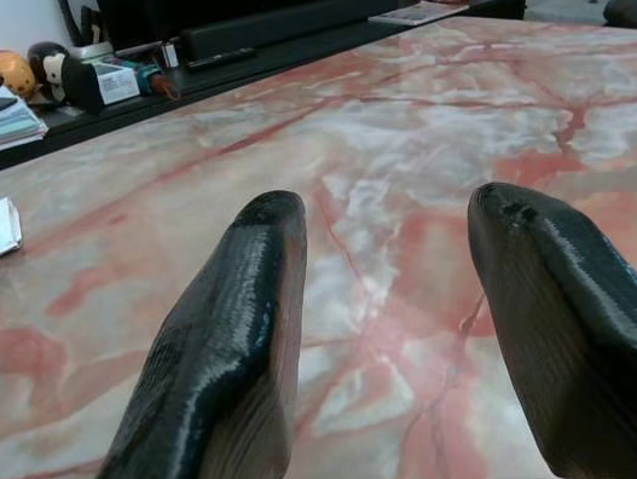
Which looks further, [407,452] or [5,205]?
[5,205]

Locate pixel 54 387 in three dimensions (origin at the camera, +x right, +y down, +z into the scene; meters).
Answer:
(-0.115, 0.065, 0.219)

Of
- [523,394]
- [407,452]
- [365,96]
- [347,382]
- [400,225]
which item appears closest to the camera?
[523,394]

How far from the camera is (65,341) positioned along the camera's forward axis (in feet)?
0.797

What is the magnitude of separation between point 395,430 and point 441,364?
0.119 feet

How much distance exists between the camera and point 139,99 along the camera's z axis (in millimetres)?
1088

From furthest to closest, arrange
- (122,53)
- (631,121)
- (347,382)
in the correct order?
(122,53)
(631,121)
(347,382)

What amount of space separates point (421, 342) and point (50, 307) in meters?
0.195

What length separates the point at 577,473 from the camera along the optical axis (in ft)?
0.214

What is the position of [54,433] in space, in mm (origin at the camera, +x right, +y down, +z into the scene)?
(-104, 77, 198)

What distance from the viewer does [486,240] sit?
0.282 feet

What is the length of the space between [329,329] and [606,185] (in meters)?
0.202

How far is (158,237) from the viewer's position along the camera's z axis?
313mm

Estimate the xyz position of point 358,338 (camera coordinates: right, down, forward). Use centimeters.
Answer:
(1.8, 4.4, 21.8)

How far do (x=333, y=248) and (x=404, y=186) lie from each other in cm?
7.9

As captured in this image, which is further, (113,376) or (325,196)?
(325,196)

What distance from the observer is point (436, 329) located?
21.6cm

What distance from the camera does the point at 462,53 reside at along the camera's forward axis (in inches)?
22.60

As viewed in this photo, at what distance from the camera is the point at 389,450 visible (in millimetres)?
172

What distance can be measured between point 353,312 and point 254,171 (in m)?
0.180

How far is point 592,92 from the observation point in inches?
16.75

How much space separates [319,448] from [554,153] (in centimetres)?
26.9

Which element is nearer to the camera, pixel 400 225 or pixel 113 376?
pixel 113 376
